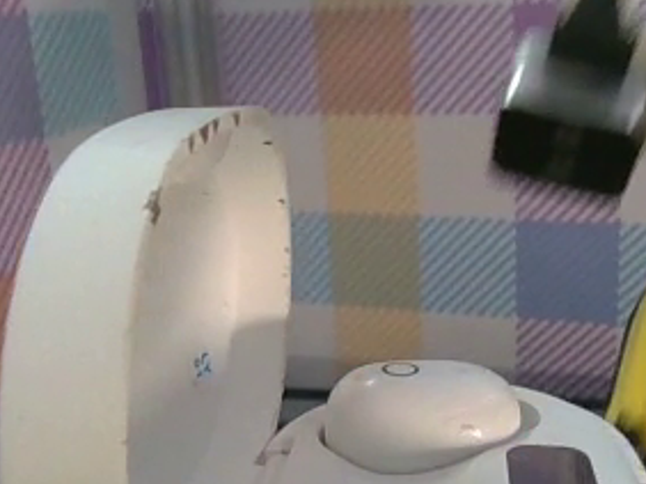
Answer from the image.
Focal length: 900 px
The distance from the camera to point (397, 49) is thirty inches.
The distance from the camera to point (218, 88) is thirty-three inches.
The distance from the camera to point (560, 379) is thirty inches.
The distance from the camera to point (413, 301) is thirty-two inches.
The distance from the camera to point (424, 260) is thirty-one inches.
The distance from the camera to point (644, 189) is twenty-eight inches.
The range from the camera to point (500, 294) is thirty-one inches.
